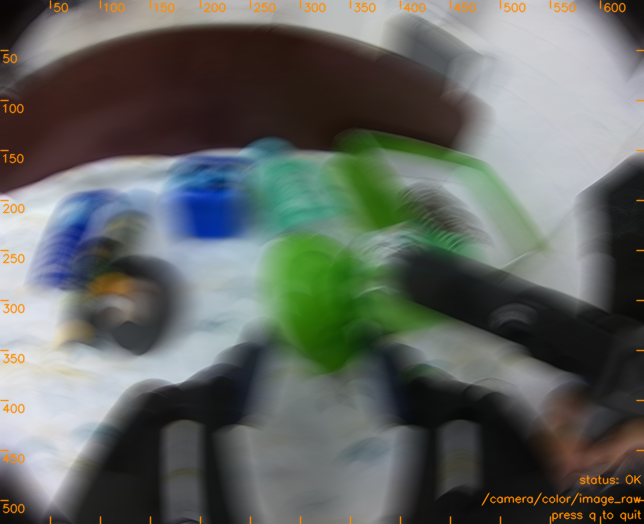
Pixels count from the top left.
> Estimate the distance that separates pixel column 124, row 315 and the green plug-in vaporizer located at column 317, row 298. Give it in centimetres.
15.4
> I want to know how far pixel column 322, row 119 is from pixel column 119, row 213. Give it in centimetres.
24.1
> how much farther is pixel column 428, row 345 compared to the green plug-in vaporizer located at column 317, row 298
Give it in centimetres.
11.6
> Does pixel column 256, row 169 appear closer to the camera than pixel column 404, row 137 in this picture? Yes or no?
yes
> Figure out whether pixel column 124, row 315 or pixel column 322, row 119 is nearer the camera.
pixel column 124, row 315
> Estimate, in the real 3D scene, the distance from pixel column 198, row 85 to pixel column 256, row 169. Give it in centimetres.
11.7
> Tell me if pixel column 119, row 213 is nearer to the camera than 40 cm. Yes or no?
yes
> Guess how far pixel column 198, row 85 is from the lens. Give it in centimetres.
16.4
